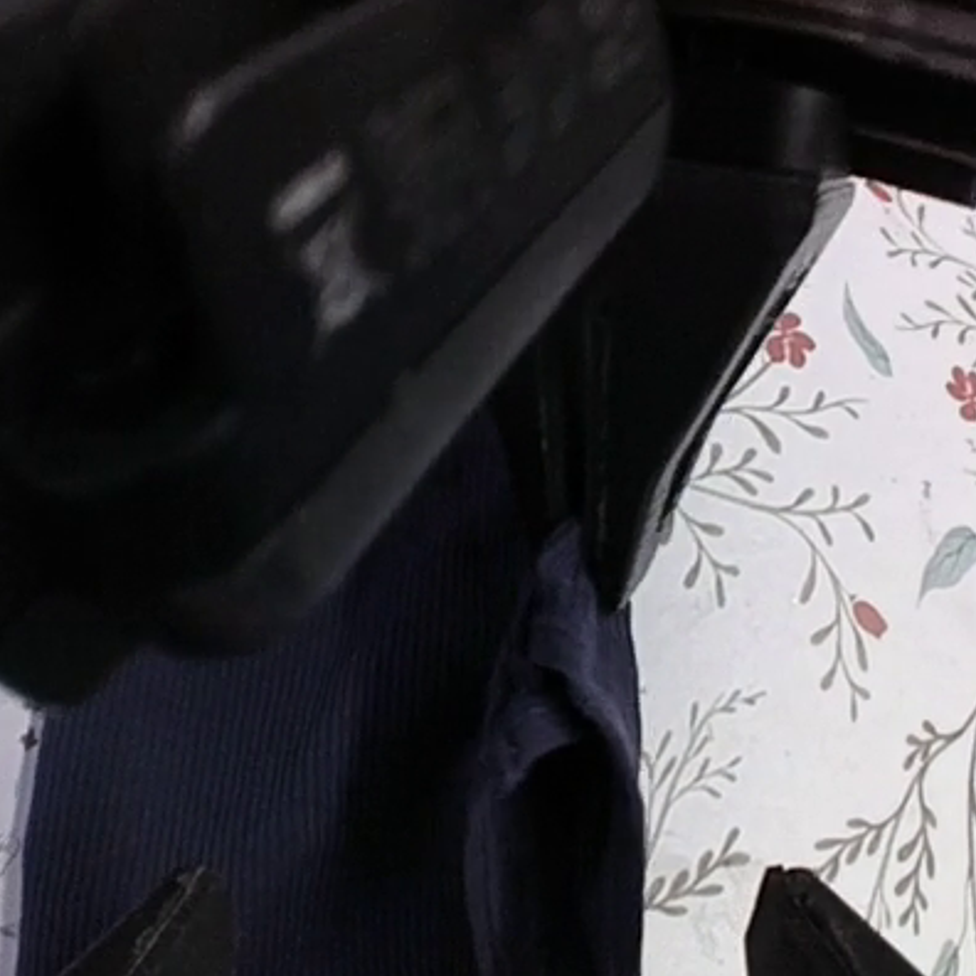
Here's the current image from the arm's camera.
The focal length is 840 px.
(1) State whether the fabric at (407, 792) appears left or right of the gripper.
Solution: Left
(2) Would moving the gripper 3 in in its pointing direction leave it still before the fabric at (407, 792)?
Solution: Nope
